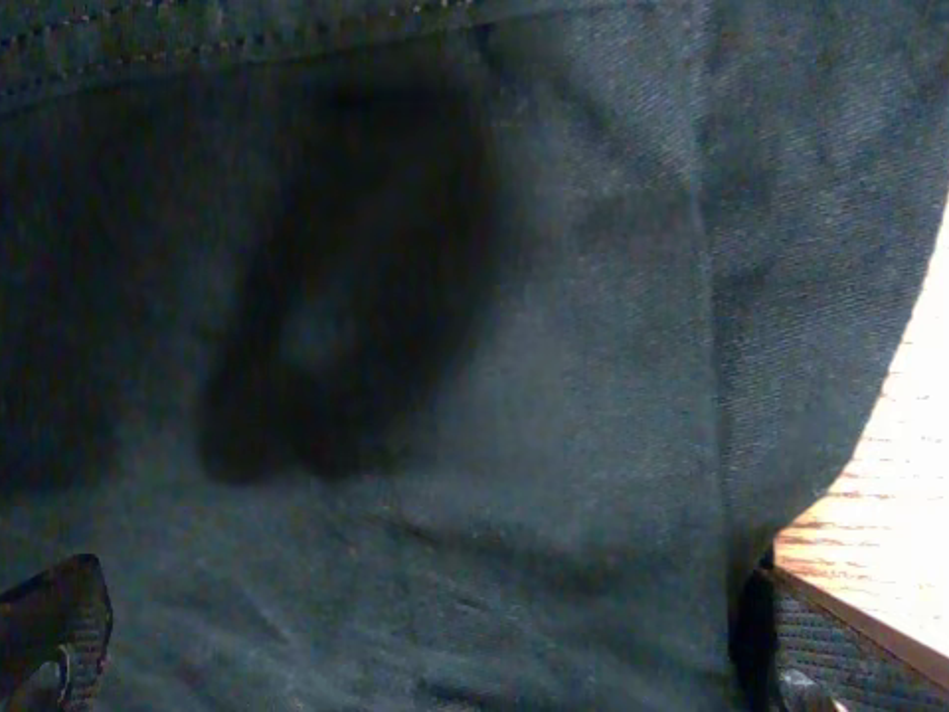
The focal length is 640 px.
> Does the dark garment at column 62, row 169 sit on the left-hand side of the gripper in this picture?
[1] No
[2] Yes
2
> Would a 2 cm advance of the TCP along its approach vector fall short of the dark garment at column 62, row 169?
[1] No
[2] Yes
2
